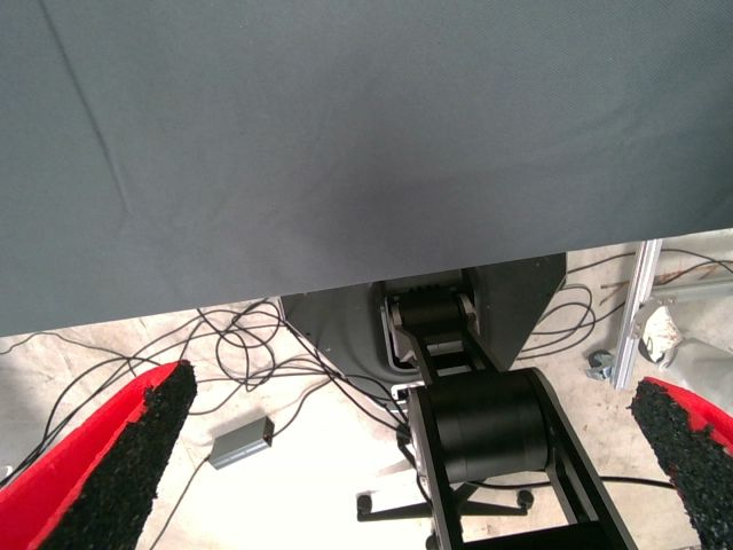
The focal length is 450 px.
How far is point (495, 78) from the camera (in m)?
0.22
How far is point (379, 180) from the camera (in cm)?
24.2
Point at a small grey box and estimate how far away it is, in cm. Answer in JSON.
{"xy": [241, 441], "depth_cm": 139.4}
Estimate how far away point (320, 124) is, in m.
0.23
